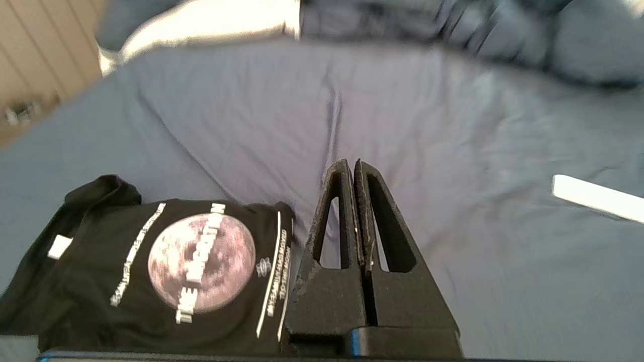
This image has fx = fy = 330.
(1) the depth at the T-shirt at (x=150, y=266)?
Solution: Looks like 40.3 cm.
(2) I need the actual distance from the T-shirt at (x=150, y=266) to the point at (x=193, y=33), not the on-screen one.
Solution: Around 72.2 cm.
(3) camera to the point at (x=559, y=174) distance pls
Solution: Close to 55.0 cm.
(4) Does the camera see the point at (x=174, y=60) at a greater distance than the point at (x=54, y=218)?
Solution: yep
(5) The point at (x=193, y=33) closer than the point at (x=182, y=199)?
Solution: nope
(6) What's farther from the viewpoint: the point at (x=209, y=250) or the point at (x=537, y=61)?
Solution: It would be the point at (x=537, y=61).
